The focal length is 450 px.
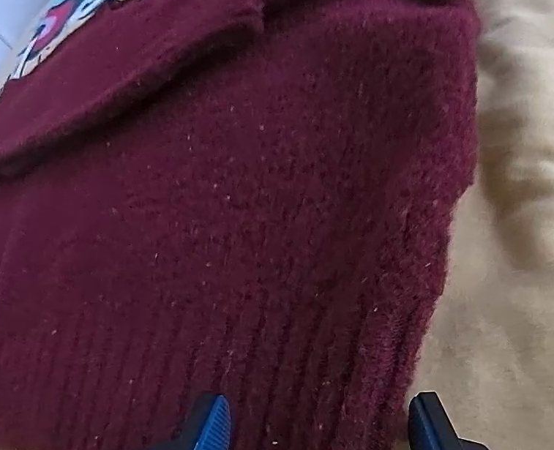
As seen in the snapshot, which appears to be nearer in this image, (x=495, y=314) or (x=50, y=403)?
(x=495, y=314)

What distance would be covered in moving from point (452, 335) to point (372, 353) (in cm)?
3.0

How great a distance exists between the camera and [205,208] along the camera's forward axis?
7.83 inches

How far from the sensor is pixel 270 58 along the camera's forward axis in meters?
0.23

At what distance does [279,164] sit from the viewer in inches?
7.39

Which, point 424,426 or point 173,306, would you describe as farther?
point 173,306

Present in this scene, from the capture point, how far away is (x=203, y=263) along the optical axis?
0.18m

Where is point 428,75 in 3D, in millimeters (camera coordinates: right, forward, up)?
(52, 149, 55)

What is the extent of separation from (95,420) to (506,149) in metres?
0.20

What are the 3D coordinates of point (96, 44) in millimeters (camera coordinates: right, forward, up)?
(-169, 372, 170)

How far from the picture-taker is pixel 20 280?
0.843 feet

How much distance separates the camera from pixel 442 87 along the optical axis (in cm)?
14.1

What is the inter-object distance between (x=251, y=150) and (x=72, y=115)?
0.562ft

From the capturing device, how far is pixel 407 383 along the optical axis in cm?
11.5

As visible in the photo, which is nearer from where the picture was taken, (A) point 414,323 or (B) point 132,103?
(A) point 414,323

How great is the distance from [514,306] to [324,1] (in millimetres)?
198

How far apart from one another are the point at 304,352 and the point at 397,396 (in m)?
0.04

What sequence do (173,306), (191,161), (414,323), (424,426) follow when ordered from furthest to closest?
(191,161) → (173,306) → (414,323) → (424,426)

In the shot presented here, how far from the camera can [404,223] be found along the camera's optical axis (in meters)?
0.12

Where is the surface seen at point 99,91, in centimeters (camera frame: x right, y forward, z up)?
(-13.1, 30.6, 10.0)

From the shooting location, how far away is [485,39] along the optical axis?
17.7cm

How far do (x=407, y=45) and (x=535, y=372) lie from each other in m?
0.13

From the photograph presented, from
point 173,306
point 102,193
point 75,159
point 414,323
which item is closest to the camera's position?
point 414,323
